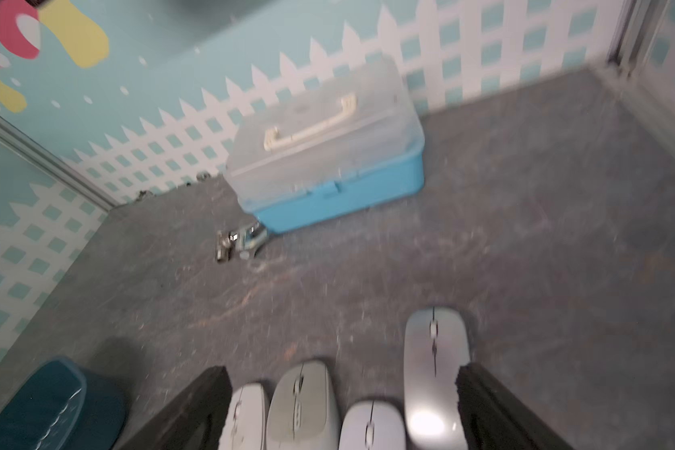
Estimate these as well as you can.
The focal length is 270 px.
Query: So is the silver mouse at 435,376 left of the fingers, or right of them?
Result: right
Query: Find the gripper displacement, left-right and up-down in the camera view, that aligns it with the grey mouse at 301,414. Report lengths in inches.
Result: left by 1.5, down by 6.2
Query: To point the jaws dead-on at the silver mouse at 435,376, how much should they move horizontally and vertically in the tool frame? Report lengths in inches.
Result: right by 3.1, down by 4.7
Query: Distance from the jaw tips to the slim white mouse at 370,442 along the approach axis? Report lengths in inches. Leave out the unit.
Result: 2.7
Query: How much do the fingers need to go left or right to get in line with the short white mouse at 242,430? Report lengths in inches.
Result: left by 3.9
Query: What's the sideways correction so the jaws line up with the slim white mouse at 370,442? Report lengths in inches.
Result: right by 0.9
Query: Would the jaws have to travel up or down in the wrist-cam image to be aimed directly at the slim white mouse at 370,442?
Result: down
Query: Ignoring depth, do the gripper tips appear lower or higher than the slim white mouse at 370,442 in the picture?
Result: higher
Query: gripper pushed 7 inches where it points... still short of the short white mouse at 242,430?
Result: no
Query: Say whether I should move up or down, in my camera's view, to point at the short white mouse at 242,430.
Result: down
